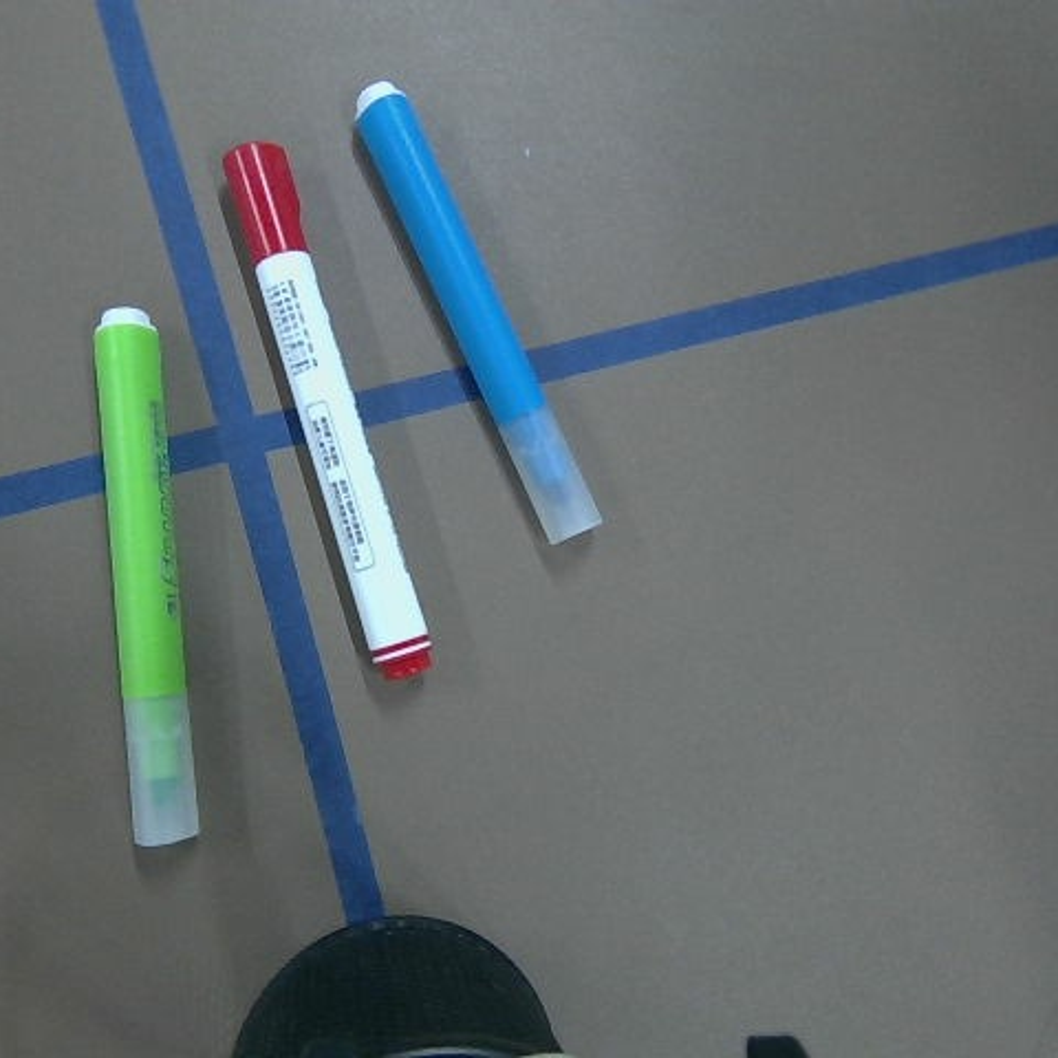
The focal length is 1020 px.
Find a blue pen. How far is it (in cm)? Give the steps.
Pixel: (400, 153)
Edge pixels: (370, 86), (577, 531)
Size in pixels = sqrt((577 - 370)**2 + (531 - 86)**2) = 491 px
True size ~ 13.2 cm
Depth = focal length * true size / size in pixels = 1020 * 13.2 / 491 = 27.4 cm
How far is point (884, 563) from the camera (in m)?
0.293
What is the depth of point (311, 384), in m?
0.261
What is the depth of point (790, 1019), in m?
0.273
